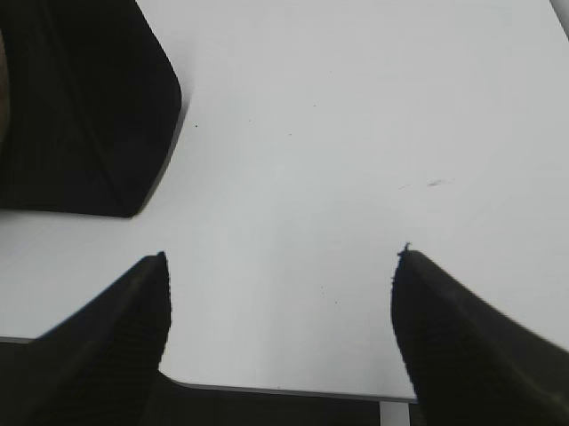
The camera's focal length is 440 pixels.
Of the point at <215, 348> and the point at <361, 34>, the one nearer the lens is the point at <215, 348>.
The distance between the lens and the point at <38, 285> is 357 millimeters.
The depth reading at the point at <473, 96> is 457 millimeters.
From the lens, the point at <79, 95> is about 302 millimeters away.
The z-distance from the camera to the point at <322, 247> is 364 millimeters.
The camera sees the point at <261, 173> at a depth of 412 millimeters.
